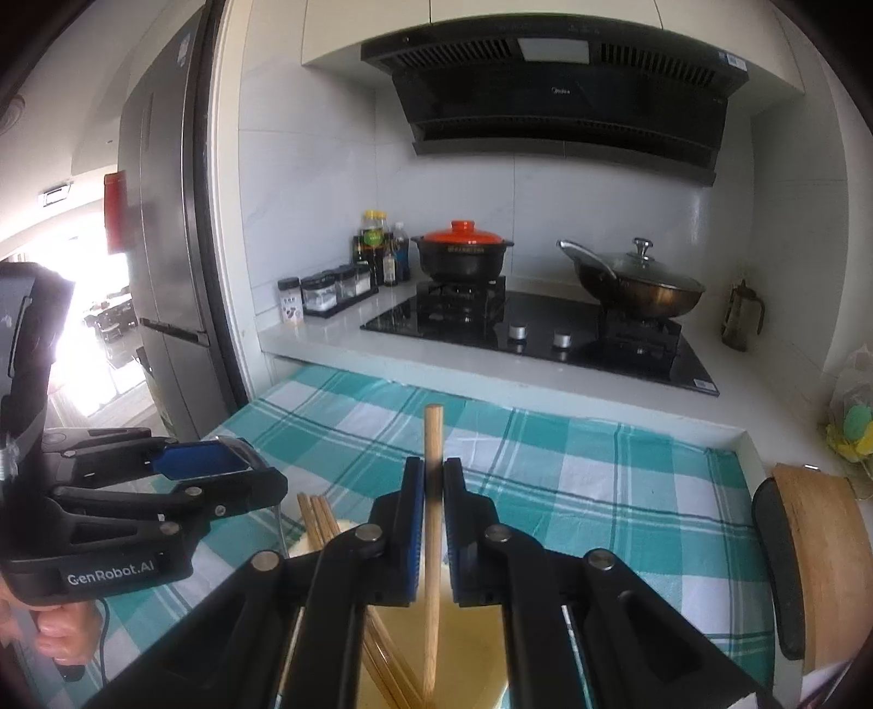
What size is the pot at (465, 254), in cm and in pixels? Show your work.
Physical span ≈ 20.0 cm
Edges: (418, 249), (505, 253)
Span in pixels = √((505 - 418)² + (253 - 249)²) = 87 px
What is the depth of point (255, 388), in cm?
75.2
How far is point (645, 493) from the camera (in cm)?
35.8
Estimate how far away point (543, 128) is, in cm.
66.8
